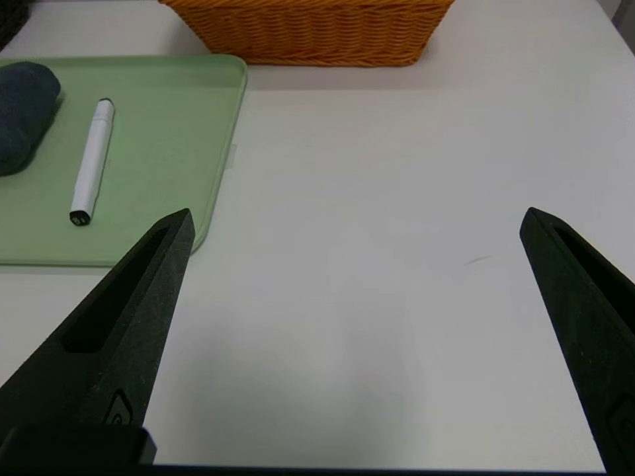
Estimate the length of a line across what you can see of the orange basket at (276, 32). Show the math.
Real size ≈ 23.0 cm
Opposite edges: (196, 33), (431, 33)
Size in pixels = 431 - 196 = 235 px
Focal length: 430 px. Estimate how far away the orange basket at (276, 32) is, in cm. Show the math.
Distance = focal length * real size / size in pixels = 430 * 23.0 / 235 = 42.1 cm
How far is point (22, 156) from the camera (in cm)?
36.1
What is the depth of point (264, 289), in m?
0.29
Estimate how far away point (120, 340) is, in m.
0.08
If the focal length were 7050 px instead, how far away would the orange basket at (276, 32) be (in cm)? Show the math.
Distance = focal length * real size / size in pixels = 7050 * 23.0 / 235 = 690.0 cm
